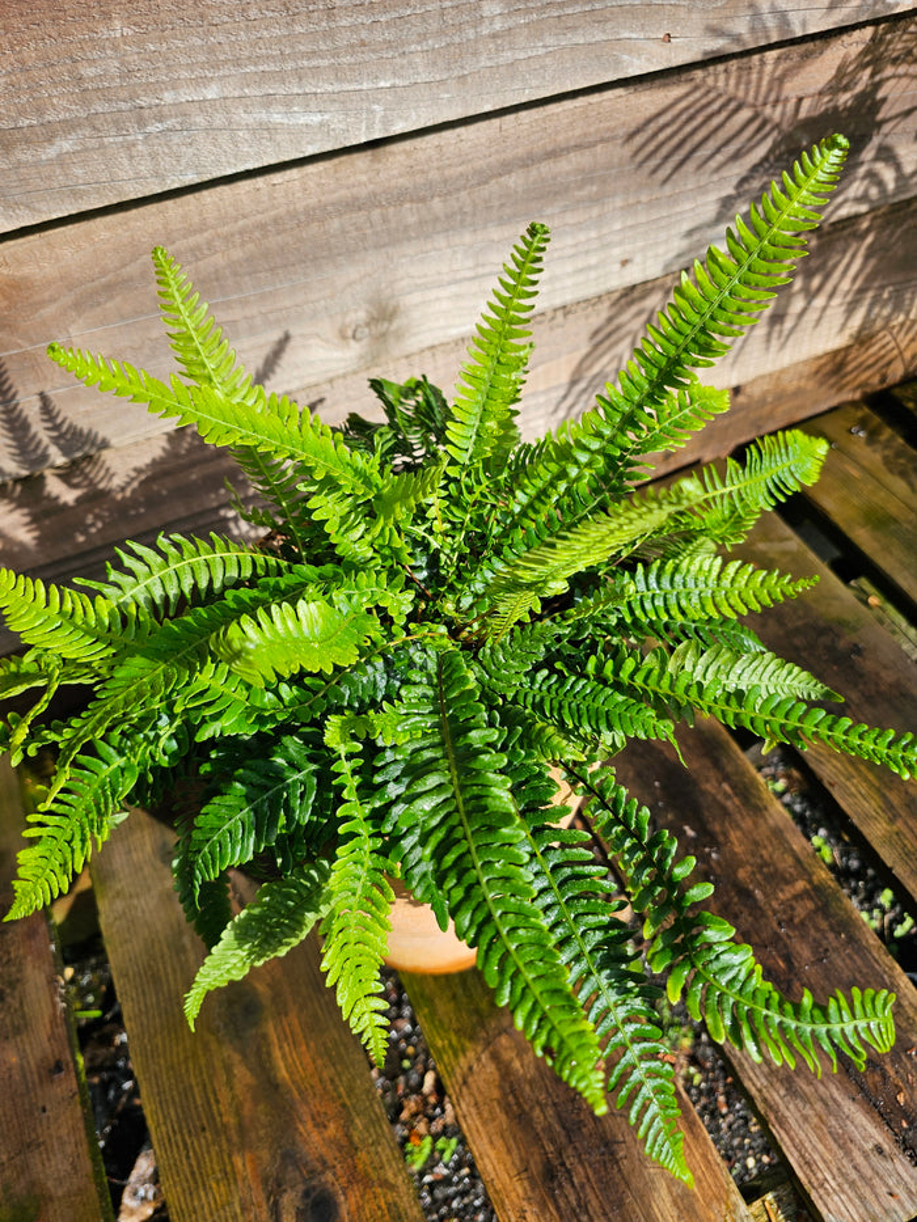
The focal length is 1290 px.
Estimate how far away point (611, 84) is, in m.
0.767
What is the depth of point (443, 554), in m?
0.674
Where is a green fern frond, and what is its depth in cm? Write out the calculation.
Position in the image: (484, 855)
Edge pixels: (413, 686), (594, 1107)
Apparent size = sqrt((594 - 413)^2 + (1107 - 686)^2) = 458 px
Actual size ≈ 19.2 cm
Distance = focal length * actual size / apparent size = 1290 * 19.2 / 458 = 54.1 cm
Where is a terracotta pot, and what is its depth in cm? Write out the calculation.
Position in the image: (427, 933)
Edge pixels: (393, 967), (571, 791)
Apparent size = sqrt((571 - 393)^2 + (967 - 791)^2) = 250 px
Actual size ≈ 14.2 cm
Distance = focal length * actual size / apparent size = 1290 * 14.2 / 250 = 73.3 cm
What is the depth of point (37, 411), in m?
0.758
